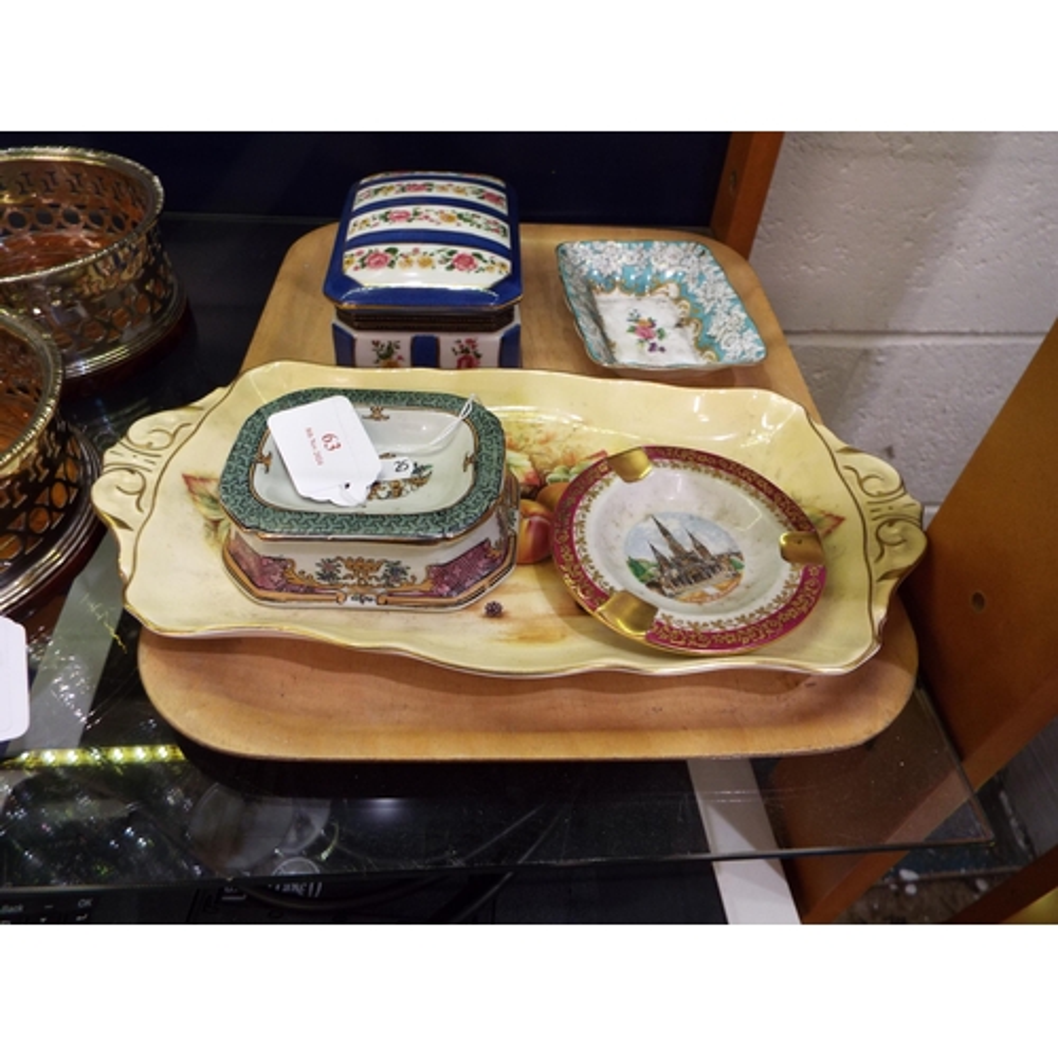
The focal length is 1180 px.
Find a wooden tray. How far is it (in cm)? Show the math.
Position in the image: (508, 707)
Opposite edges: (147, 631), (915, 644)
Apparent size = √((915 − 147)² + (644 − 631)²) = 768 px
Real size ≈ 30.1 cm
Depth = focal length × real size ÷ apparent size = 1180 × 30.1 ÷ 768 = 46.2 cm
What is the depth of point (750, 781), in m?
0.462
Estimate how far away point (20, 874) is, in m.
0.448
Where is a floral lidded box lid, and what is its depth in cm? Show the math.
Position in the image: (426, 244)
Opposite edges: (333, 252), (517, 238)
Apparent size = √((517 − 333)² + (252 − 238)²) = 185 px
Real size ≈ 9.1 cm
Depth = focal length × real size ÷ apparent size = 1180 × 9.1 ÷ 185 = 58.0 cm
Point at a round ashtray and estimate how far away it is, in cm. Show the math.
Position in the image: (688, 551)
Opposite edges: (555, 515), (822, 589)
Apparent size = √((822 − 555)² + (589 − 515)²) = 277 px
Real size ≈ 11.5 cm
Depth = focal length × real size ÷ apparent size = 1180 × 11.5 ÷ 277 = 49.0 cm
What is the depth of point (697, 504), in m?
0.514
